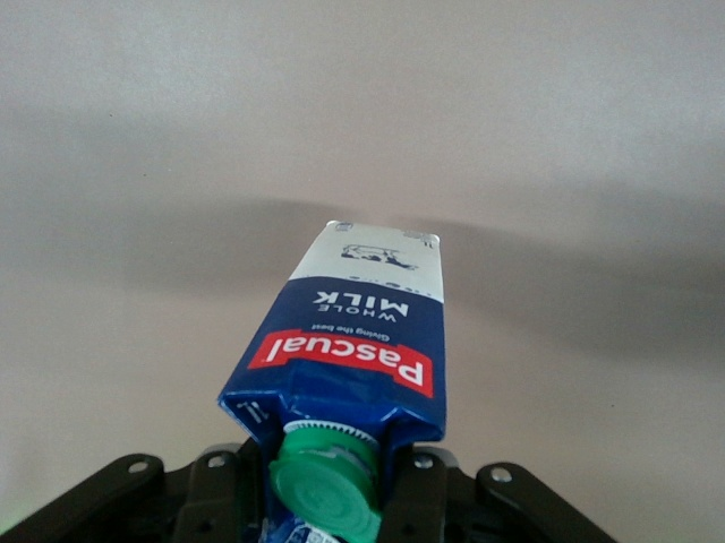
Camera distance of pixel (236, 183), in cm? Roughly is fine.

approximately 42 cm

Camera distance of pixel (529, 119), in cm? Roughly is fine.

approximately 39 cm

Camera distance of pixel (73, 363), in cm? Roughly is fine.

approximately 50 cm

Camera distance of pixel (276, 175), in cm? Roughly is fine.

approximately 42 cm

